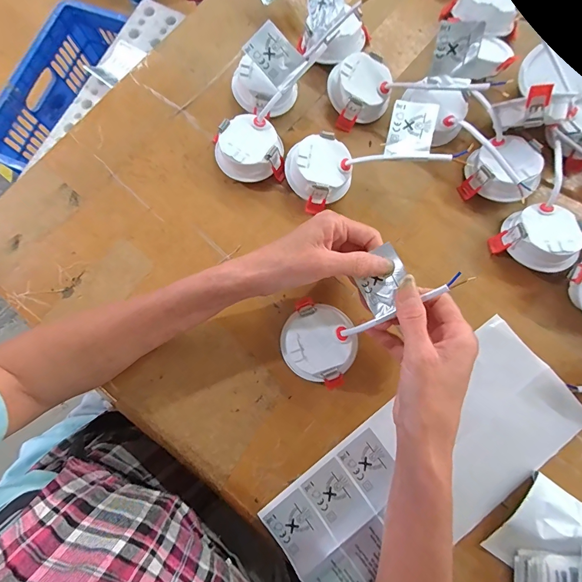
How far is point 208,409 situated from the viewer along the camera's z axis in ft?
1.08

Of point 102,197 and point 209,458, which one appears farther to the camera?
point 102,197

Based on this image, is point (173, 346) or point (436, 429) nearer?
point (436, 429)

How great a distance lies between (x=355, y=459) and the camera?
318mm

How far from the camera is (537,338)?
13.50 inches

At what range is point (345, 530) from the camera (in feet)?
0.99

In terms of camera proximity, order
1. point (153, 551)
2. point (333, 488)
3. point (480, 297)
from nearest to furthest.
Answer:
point (153, 551)
point (333, 488)
point (480, 297)

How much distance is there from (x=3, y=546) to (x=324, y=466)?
0.750 ft

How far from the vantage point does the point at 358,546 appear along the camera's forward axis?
302 millimetres

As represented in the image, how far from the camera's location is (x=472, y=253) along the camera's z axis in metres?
0.36

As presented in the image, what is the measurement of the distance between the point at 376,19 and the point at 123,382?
50.0 centimetres

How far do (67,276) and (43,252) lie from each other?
1.51 inches

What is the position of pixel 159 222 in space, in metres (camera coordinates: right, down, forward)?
(-0.141, -0.074, 0.367)

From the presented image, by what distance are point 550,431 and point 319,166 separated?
33.3 cm

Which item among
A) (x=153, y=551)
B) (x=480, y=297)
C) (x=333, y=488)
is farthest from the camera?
(x=480, y=297)

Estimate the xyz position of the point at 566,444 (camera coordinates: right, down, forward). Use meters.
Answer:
(0.256, 0.143, 0.319)

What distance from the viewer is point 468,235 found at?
0.36 m

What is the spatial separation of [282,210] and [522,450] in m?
0.33

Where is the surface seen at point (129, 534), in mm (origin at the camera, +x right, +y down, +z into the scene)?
(-100, 150, 212)

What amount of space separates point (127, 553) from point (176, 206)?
0.30 m

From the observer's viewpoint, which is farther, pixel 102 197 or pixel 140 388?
pixel 102 197

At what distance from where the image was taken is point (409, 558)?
244 mm

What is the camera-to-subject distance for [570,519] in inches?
11.57
